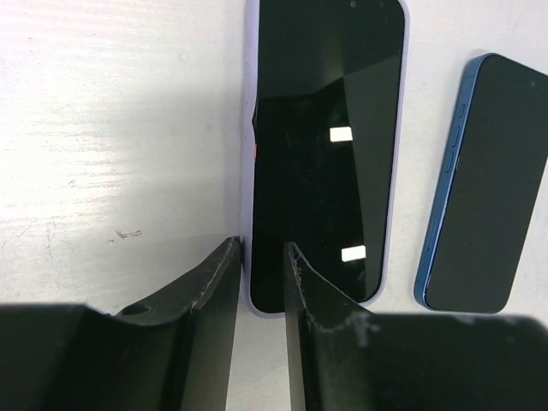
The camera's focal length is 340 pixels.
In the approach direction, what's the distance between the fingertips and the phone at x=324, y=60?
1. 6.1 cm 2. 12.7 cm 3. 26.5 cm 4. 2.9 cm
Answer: 1
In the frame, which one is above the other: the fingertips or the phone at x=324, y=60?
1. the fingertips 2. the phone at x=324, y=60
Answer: 2
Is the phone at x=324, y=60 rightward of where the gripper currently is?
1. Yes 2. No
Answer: 1
